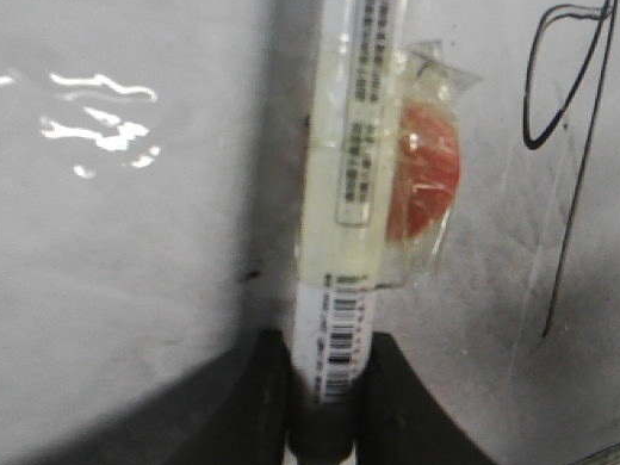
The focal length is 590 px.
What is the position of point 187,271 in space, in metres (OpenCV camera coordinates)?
(-0.023, 0.007, 0.112)

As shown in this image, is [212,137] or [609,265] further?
[609,265]

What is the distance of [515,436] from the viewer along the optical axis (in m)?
0.20

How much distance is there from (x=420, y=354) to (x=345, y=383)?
6.5cm

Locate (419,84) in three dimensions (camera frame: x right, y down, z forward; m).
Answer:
(0.024, -0.033, 0.130)

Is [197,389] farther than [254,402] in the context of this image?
Yes

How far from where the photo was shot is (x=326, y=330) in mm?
99

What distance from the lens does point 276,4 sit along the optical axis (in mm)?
106

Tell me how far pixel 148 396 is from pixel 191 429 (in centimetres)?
1.4

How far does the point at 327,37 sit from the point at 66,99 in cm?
4.1

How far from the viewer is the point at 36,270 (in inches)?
3.79

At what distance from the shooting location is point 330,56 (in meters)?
0.09

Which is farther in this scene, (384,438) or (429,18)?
(429,18)

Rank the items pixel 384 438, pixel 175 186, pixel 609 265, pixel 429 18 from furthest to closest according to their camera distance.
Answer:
pixel 609 265
pixel 429 18
pixel 175 186
pixel 384 438

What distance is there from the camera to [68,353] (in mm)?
104

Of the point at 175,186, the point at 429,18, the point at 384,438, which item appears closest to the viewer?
the point at 384,438

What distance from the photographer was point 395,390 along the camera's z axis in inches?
3.57

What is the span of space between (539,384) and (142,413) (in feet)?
0.47

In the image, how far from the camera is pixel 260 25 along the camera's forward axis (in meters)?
0.10

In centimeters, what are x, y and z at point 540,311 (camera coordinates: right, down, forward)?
(7.5, 2.6, 19.2)

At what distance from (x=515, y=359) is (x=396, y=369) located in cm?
10.8

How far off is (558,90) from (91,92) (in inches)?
5.02

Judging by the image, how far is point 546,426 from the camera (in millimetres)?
217
